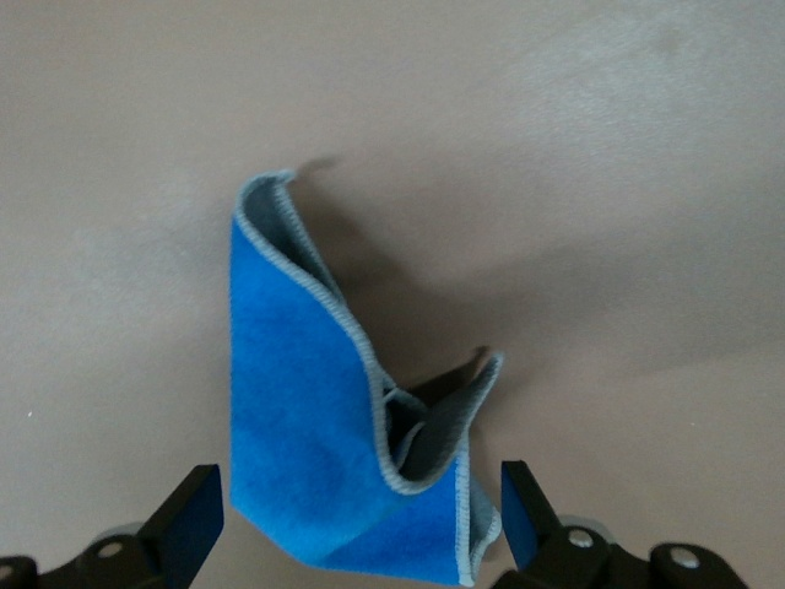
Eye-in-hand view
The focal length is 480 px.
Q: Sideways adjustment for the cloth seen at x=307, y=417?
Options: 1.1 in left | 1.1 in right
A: 1.1 in left
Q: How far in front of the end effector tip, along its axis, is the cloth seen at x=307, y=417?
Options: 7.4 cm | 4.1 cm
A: 4.1 cm
